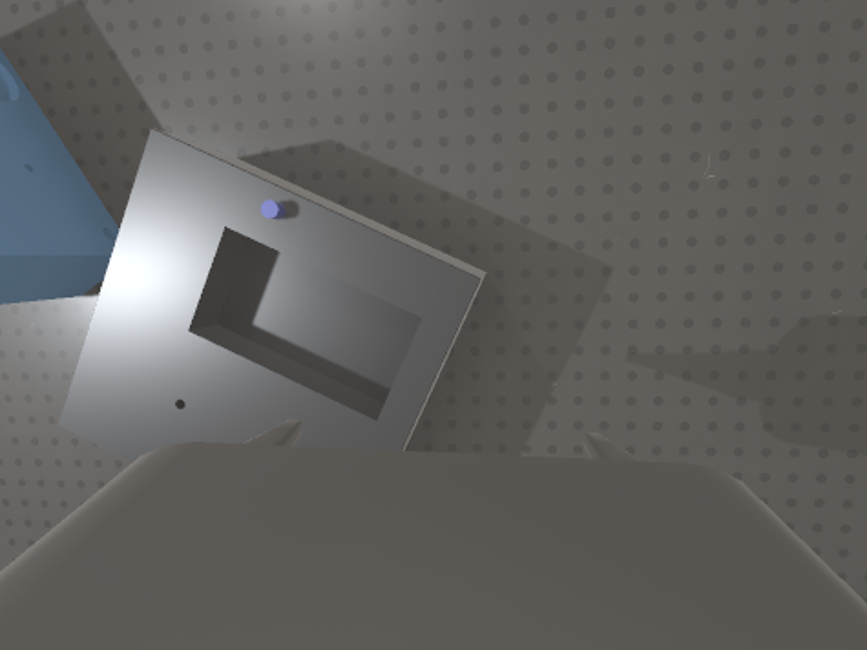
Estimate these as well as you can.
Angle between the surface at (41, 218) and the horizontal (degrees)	90
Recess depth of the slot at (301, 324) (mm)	21
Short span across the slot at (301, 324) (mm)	48
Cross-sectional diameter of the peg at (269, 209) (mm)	7
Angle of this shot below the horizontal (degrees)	79
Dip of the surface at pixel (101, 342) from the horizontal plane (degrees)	0
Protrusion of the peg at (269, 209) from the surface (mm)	7
